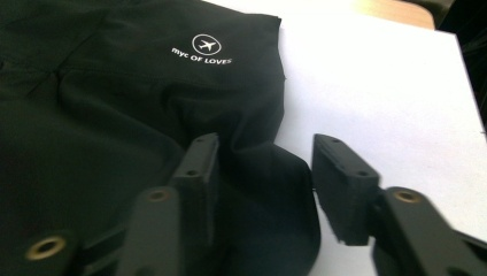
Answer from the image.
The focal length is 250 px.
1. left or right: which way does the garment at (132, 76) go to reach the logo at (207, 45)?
Right.
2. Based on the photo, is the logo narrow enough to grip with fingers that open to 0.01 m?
No.
